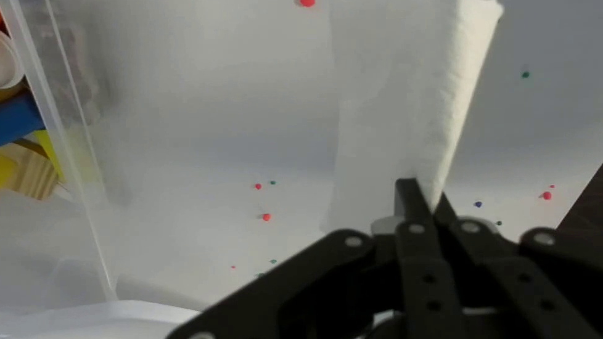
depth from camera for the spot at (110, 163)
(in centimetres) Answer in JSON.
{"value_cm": 42.6}
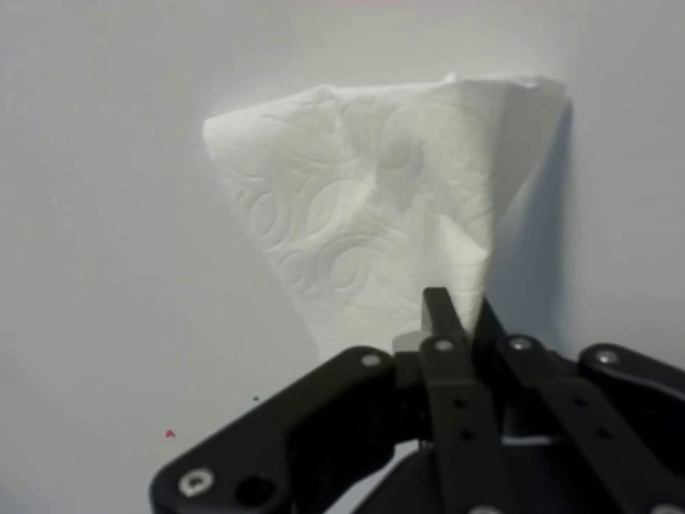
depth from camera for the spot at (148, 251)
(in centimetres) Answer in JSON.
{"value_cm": 23.1}
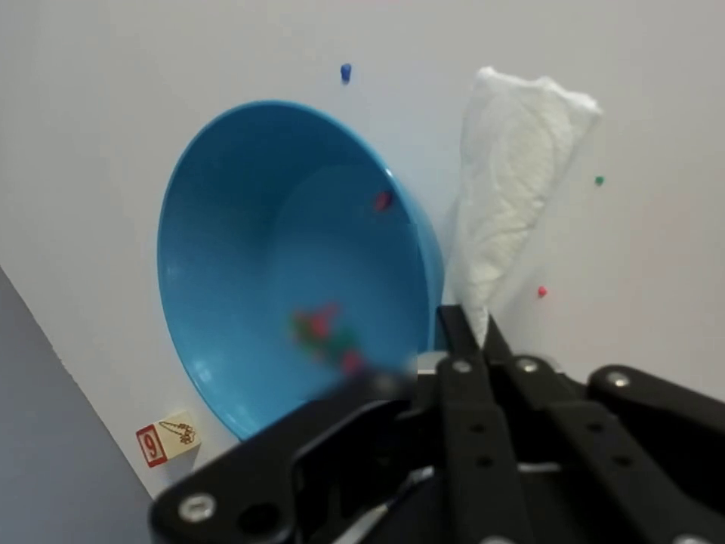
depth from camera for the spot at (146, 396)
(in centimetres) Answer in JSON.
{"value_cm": 46.5}
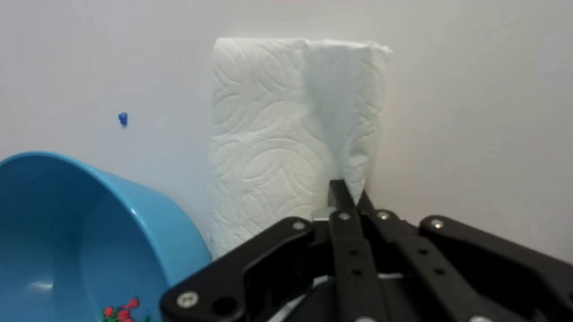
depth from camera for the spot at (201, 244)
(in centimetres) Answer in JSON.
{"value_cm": 19.8}
